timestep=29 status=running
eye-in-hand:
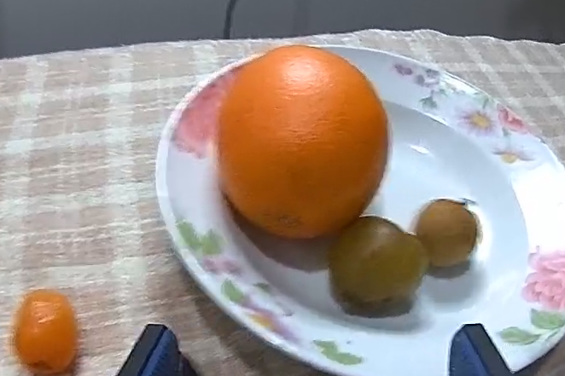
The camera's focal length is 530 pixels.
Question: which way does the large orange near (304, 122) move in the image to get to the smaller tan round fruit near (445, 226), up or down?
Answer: Down

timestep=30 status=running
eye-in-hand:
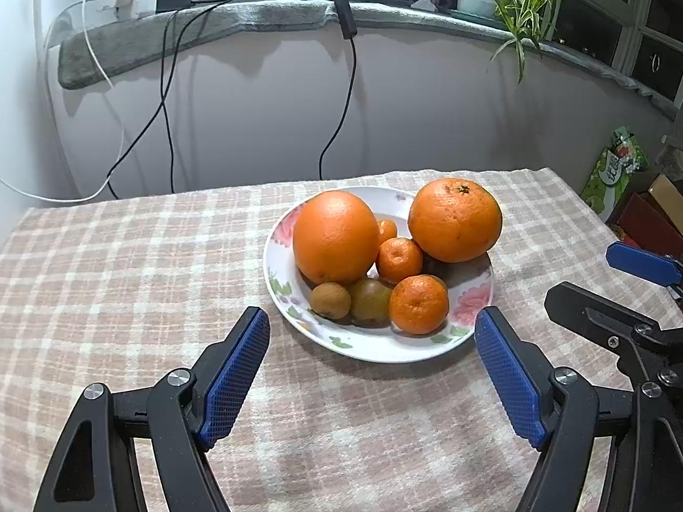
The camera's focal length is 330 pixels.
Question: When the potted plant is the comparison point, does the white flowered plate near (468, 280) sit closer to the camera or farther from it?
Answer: Closer

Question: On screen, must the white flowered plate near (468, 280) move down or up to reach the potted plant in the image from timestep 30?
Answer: Up

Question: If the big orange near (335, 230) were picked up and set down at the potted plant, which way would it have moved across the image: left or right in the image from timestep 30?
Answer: Right

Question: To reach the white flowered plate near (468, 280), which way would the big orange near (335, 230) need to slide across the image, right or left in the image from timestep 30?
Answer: Right

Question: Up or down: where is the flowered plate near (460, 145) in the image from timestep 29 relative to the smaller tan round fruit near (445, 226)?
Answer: Up

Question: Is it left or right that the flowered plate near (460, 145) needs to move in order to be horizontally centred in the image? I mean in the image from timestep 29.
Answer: Left

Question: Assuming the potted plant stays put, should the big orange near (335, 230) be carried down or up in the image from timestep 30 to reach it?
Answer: Up

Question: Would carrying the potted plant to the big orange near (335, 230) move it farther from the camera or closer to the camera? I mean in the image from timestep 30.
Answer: Closer

